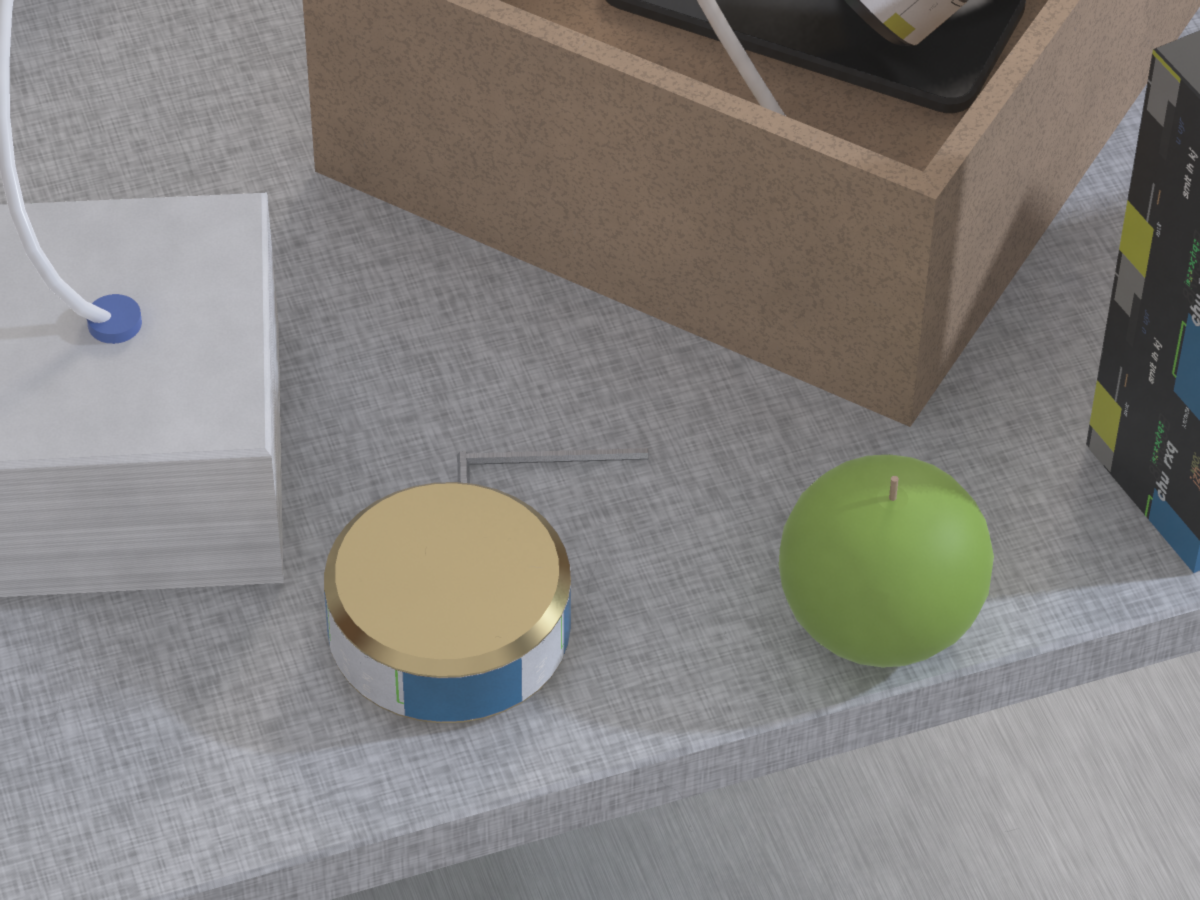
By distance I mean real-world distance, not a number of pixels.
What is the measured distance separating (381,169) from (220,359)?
0.542ft

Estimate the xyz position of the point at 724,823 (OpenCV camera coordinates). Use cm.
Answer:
(7.7, 23.2, 226.9)

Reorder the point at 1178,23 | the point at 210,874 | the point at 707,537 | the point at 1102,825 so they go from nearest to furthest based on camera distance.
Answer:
the point at 210,874 → the point at 707,537 → the point at 1178,23 → the point at 1102,825

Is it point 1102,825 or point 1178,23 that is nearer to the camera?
point 1178,23

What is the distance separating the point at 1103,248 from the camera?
4.608 ft

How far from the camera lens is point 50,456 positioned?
4.058 feet

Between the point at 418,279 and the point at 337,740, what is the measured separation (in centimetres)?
21.6

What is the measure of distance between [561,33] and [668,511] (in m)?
0.176

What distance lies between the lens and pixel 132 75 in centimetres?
146.2

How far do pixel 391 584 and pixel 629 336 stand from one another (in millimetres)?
172

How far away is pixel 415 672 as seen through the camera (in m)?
1.232

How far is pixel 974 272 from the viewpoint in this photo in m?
1.339

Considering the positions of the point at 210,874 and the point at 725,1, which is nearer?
the point at 210,874

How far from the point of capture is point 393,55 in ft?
4.439

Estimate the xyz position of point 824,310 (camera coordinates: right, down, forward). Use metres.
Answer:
(0.081, -0.051, 1.325)

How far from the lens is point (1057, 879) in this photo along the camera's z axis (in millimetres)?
2244

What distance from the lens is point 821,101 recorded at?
1451 millimetres

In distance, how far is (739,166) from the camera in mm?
1295

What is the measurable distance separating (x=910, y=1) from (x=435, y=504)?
0.279m

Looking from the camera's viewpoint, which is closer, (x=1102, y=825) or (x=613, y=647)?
(x=613, y=647)

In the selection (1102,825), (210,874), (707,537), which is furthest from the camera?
(1102,825)

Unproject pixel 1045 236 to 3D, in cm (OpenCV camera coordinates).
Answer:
(17.1, -8.2, 140.8)

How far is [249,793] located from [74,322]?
178mm
